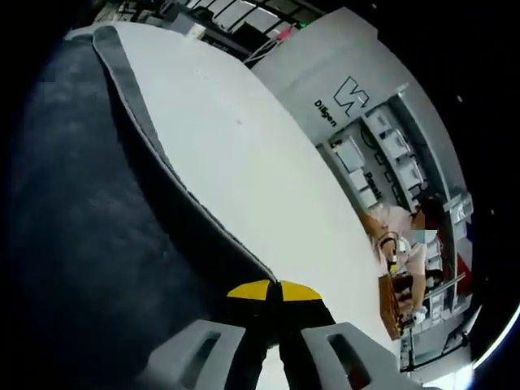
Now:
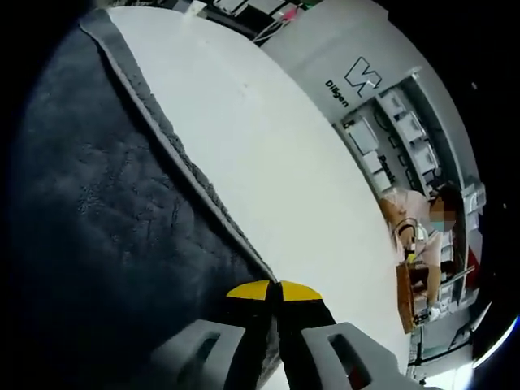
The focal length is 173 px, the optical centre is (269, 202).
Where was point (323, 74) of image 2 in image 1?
[313, 94]
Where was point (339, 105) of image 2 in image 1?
[327, 124]
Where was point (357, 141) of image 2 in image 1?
[344, 160]
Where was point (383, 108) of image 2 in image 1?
[369, 127]
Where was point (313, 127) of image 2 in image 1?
[295, 155]
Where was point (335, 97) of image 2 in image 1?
[323, 117]
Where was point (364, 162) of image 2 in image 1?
[350, 180]
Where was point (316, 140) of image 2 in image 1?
[297, 167]
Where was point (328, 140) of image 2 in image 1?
[310, 165]
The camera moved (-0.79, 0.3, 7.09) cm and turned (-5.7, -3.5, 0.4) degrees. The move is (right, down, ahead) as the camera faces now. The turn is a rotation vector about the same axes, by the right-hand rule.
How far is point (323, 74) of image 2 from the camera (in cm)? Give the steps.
Match in image 1: (313, 94)
Lens distortion: too large to triangulate
Depth ≈ 186.0 cm
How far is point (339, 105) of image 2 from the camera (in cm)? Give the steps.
Match in image 1: (327, 124)
Lens distortion: too large to triangulate
Depth ≈ 199.7 cm
